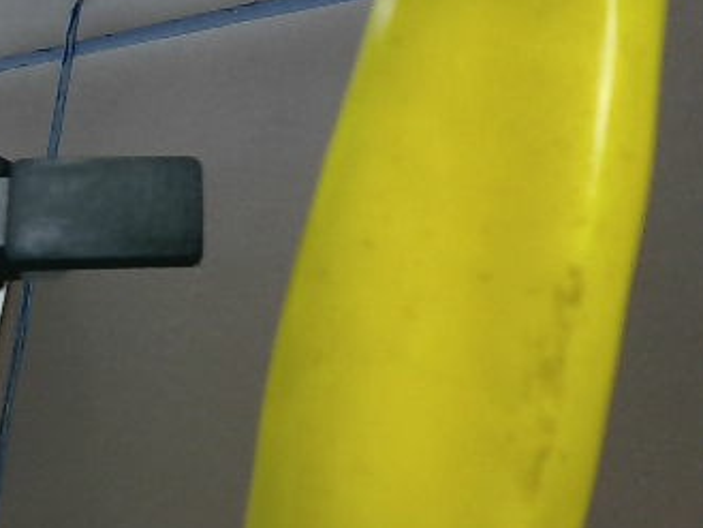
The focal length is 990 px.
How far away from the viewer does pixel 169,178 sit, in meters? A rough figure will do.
Roughly 0.23 m from the viewpoint.
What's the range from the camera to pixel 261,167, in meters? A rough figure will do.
0.48 m, roughly.
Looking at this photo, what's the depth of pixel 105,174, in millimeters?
I'd say 228 mm.
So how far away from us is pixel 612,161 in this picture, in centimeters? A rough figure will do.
Roughly 12 cm.
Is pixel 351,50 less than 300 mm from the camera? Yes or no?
No.
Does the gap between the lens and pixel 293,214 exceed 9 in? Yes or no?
Yes.
